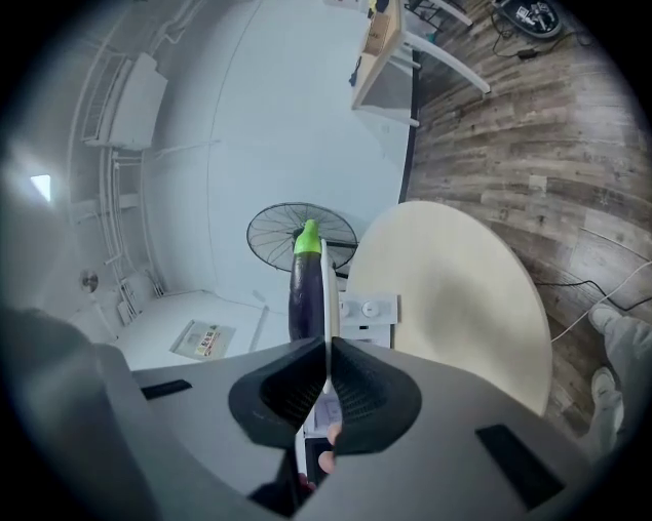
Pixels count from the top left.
**Question:** Camera-to-point <231, 237> range (m)? Roughly is fine. Return JSON.
**Answer:** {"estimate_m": 1.5}

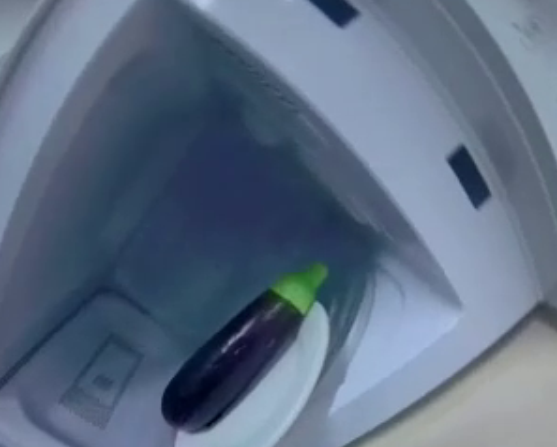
**Question:** Camera-to-microwave seen at <212, 213> range (m)? Roughly is fine. Return JSON.
**Answer:** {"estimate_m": 0.3}

